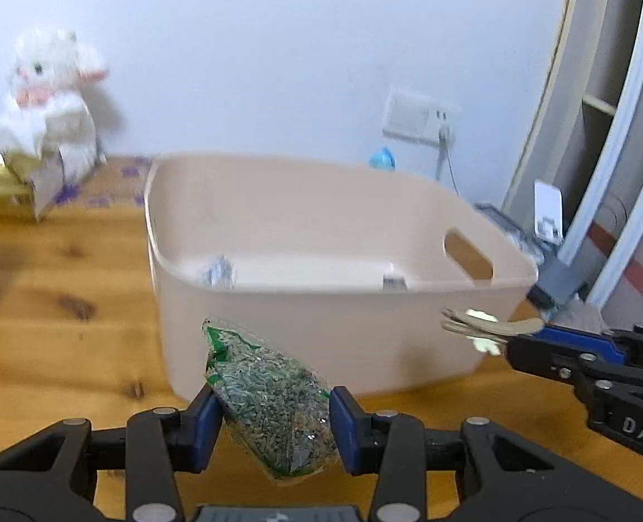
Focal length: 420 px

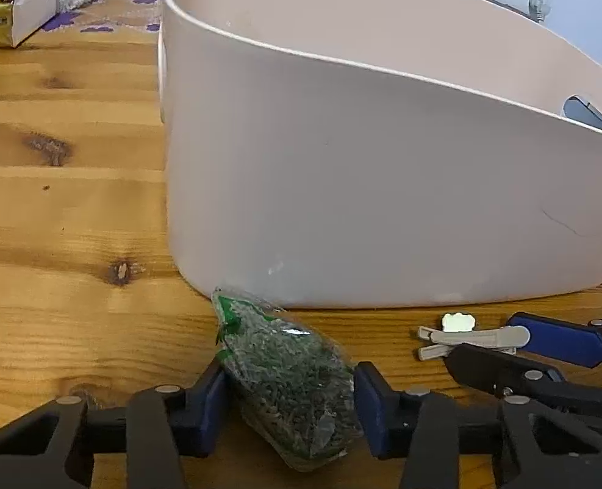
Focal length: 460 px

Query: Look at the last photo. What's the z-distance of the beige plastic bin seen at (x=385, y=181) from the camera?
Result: 13.4 centimetres.
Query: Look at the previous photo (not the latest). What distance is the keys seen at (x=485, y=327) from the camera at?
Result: 20.0 centimetres.
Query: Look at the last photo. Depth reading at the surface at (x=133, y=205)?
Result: 21.8 centimetres.
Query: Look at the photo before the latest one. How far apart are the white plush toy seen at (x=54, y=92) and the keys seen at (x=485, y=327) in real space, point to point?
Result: 56.2 centimetres.
